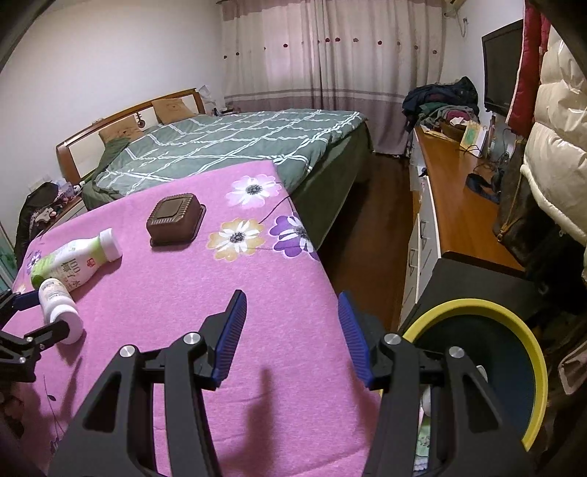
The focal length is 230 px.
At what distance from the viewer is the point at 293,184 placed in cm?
72.4

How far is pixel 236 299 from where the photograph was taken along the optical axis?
10.5cm

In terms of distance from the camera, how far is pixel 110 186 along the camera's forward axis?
1005mm

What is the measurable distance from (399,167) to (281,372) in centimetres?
265.1

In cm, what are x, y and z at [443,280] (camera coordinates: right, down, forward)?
(38.4, 10.3, 46.6)

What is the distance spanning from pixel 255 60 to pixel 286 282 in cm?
332.1

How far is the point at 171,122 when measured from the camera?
1961 millimetres

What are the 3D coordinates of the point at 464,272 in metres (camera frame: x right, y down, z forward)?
(0.423, 0.080, 0.425)

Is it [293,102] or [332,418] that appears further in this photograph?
[293,102]

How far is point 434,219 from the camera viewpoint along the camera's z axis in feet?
1.83

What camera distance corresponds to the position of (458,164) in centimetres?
83.3

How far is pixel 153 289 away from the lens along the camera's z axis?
0.617 ft

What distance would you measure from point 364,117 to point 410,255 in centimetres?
135.6

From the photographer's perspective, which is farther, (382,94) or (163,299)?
(382,94)

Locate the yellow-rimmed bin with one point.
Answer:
[514,323]

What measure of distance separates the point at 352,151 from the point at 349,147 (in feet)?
0.27

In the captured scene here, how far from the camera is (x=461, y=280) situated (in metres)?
0.44

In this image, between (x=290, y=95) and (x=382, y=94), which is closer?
(x=382, y=94)
